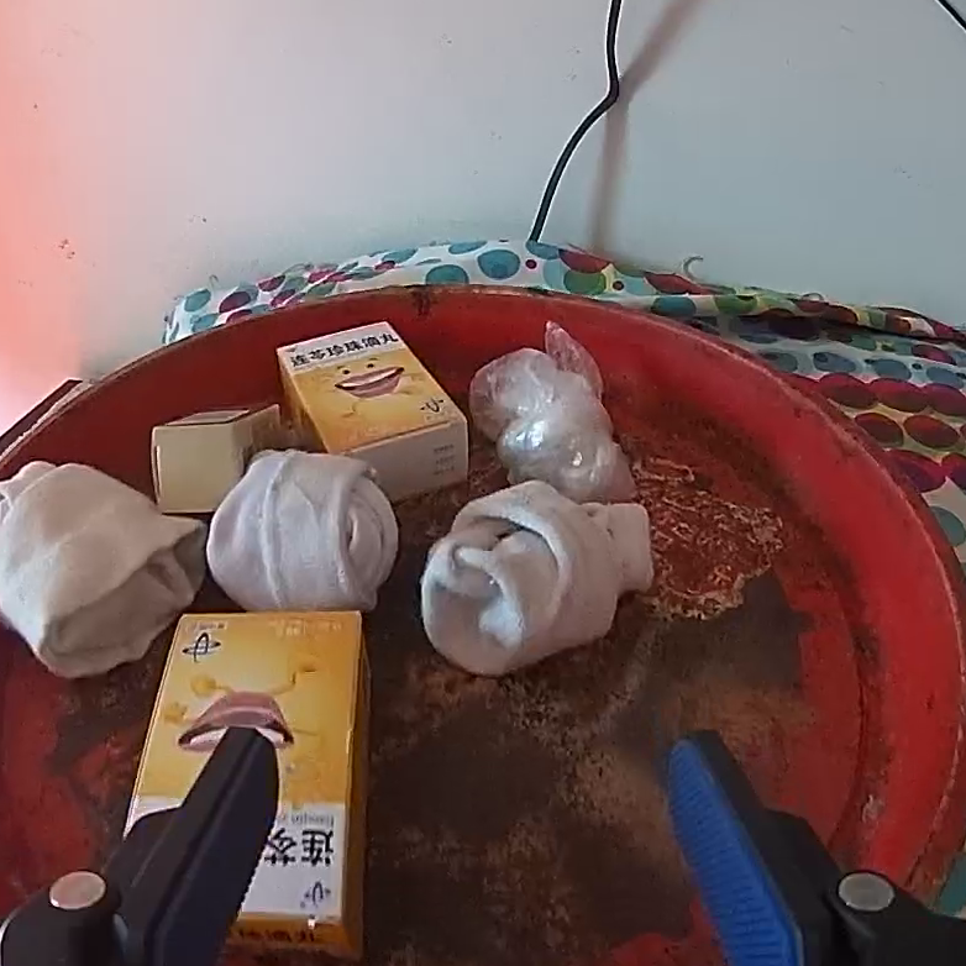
Does a 3 cm opening suffice to grasp the white cloth seen at (x=528, y=576) across its width? Return a boolean.
Answer:
False
Kindly provide the distance between the yellow box seen at (x=362, y=392) and the white cloth seen at (x=528, y=576). In centimetres, please.
Answer:
11.3
